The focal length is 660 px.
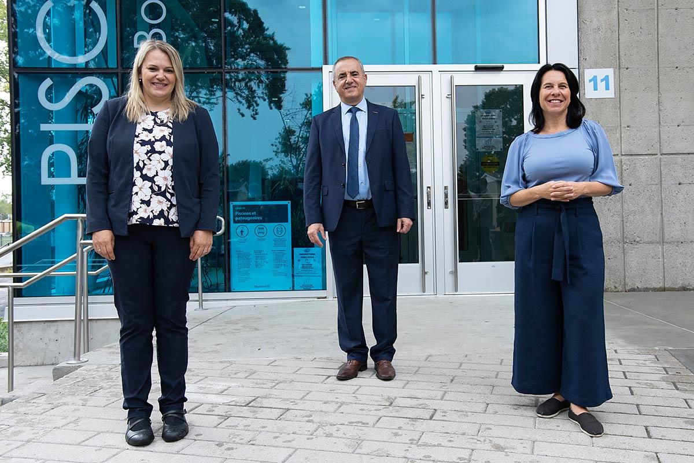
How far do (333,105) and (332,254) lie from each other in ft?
13.2

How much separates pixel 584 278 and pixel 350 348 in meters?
1.62

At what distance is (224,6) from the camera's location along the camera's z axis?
803 centimetres

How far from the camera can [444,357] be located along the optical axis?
4.67 metres

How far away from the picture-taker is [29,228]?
793cm

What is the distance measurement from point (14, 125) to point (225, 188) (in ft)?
8.64

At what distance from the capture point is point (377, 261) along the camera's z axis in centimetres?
419

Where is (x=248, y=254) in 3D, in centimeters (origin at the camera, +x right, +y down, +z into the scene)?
(-118, 28, 794)

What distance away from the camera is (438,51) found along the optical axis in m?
7.98

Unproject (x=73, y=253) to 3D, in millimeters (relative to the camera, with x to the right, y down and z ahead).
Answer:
(-3293, 261, 7922)

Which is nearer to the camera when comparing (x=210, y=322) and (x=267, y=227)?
(x=210, y=322)

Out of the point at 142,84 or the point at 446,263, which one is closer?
the point at 142,84

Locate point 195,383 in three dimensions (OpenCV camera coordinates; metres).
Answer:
(-0.93, 0.93, 4.04)

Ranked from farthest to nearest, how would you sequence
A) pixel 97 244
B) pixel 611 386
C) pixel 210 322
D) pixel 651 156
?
pixel 651 156, pixel 210 322, pixel 611 386, pixel 97 244

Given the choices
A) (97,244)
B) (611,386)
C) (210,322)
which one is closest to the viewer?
(97,244)

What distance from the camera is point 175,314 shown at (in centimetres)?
312

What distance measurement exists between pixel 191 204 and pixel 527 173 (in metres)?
1.66

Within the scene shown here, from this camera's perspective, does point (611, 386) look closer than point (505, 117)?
Yes

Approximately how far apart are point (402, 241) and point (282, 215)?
4.83ft

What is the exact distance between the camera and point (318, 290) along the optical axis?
26.1ft

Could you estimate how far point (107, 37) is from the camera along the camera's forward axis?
799 centimetres

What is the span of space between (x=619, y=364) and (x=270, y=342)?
262cm

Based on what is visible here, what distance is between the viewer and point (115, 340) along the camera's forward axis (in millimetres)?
7992
